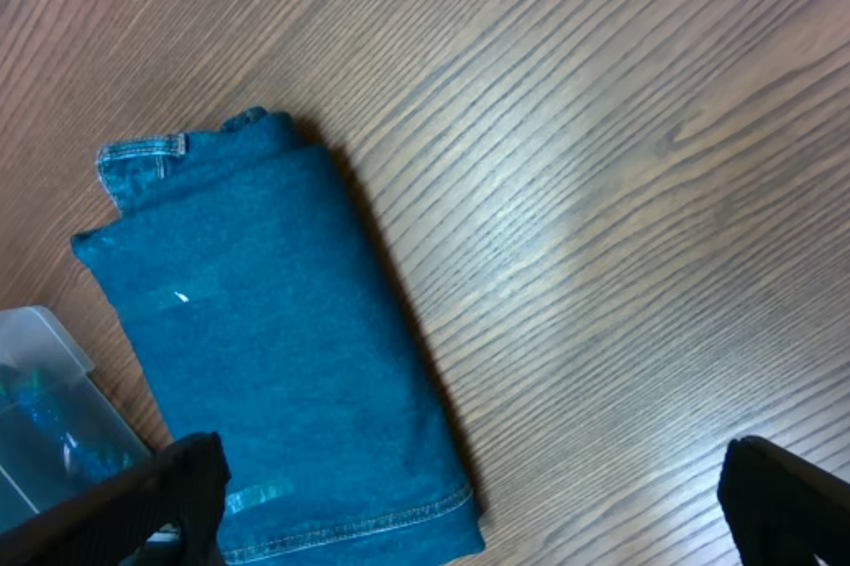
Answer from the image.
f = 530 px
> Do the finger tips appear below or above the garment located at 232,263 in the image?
Below.
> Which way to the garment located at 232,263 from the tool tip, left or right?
Left.
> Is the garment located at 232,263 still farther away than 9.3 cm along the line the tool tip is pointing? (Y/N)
Y.
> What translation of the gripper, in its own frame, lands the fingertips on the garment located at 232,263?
Left: 14.2 cm, then down: 5.5 cm, then forward: 21.1 cm.
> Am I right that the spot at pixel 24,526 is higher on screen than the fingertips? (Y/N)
N.
